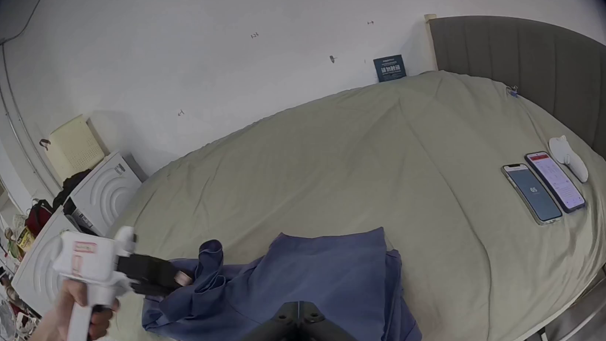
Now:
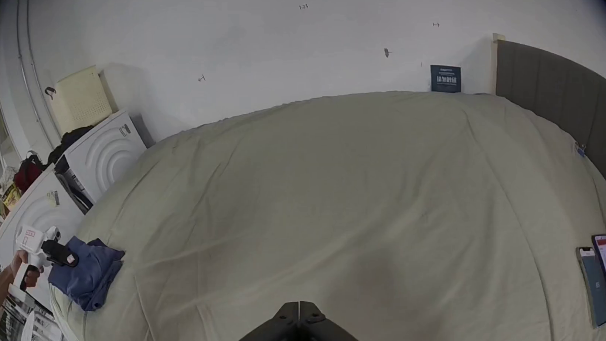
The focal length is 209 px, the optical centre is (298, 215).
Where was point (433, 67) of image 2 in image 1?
[376, 60]
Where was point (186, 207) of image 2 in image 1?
[188, 211]
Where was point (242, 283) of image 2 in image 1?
[232, 241]
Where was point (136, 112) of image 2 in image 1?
[127, 152]
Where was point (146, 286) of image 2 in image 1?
hidden
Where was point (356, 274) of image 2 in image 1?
[302, 217]
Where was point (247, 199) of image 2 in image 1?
[231, 194]
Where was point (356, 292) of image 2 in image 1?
[301, 226]
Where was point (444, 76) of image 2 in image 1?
[387, 66]
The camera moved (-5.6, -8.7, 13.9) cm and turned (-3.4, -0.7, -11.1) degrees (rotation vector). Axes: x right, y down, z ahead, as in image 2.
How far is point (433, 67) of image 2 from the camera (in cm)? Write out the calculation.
Match in image 1: (376, 60)
Lens distortion: too large to triangulate
Estimated depth ≈ 71.4 cm
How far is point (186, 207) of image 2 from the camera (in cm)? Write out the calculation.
Match in image 1: (188, 211)
Lens distortion: too large to triangulate
Estimated depth ≈ 42.3 cm
